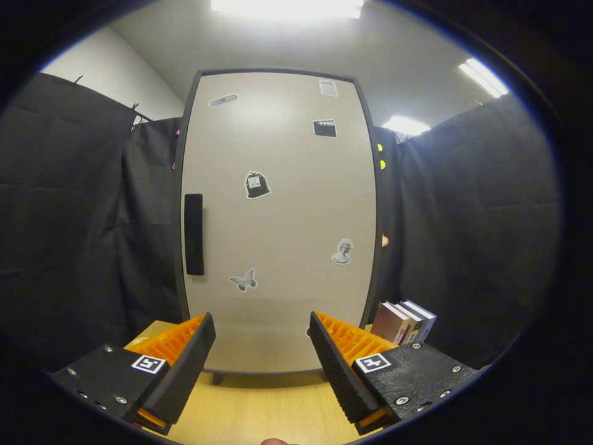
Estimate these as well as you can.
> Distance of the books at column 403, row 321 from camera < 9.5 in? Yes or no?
No
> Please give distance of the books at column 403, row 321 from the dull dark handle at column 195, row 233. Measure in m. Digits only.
0.554
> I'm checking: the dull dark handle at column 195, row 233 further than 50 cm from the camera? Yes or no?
No
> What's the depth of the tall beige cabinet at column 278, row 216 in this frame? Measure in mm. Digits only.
336
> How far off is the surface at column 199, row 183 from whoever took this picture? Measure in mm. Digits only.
311
